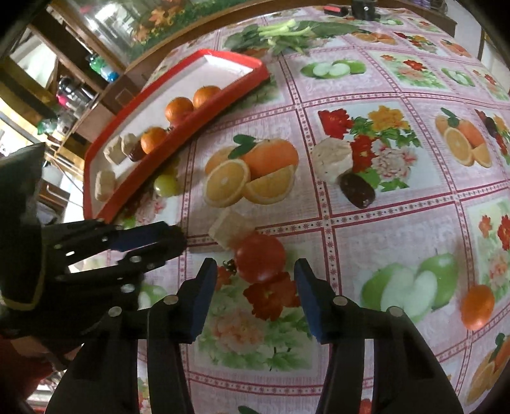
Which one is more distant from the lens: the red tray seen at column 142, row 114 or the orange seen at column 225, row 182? My answer is the red tray.
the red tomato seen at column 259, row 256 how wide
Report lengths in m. Looks like 0.033 m.
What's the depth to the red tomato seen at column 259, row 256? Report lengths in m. Depth: 0.113 m.
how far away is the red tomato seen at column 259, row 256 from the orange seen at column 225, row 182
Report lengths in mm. About 83 mm, straight-line.
